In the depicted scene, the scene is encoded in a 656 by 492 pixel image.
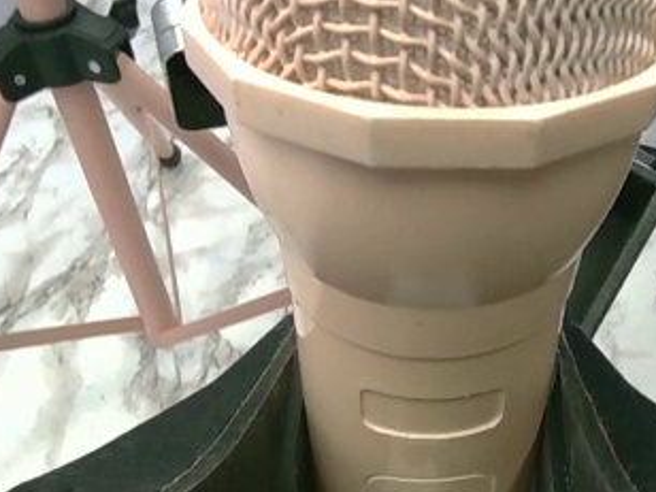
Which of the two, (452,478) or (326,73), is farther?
(452,478)

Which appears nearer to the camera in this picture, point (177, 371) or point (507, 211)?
point (507, 211)

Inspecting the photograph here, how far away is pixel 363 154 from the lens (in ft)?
0.235

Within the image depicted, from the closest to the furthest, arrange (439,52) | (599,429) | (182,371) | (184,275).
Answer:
(439,52) < (599,429) < (182,371) < (184,275)

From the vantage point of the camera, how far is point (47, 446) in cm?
54.1

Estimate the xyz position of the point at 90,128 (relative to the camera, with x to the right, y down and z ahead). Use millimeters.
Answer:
(-113, -57, 425)

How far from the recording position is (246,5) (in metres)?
0.074

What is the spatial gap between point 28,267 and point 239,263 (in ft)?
0.504

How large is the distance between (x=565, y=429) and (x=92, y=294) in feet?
1.869

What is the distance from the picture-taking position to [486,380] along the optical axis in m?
0.098

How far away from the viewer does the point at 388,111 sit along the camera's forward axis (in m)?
0.070

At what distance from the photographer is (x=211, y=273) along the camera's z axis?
63.0 centimetres

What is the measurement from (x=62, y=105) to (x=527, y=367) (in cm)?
35.4

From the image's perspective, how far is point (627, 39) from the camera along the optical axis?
0.074 metres

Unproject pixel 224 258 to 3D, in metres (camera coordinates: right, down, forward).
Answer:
(-0.074, 0.009, 0.639)

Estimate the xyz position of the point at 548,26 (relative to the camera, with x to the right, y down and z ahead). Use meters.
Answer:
(0.019, -0.019, 0.069)

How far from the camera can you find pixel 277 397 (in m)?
0.108

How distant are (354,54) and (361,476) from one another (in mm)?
61

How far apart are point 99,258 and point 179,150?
0.125m

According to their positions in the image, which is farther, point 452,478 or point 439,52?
point 452,478

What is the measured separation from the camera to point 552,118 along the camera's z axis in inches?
2.76

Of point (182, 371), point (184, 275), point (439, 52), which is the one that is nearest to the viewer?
point (439, 52)
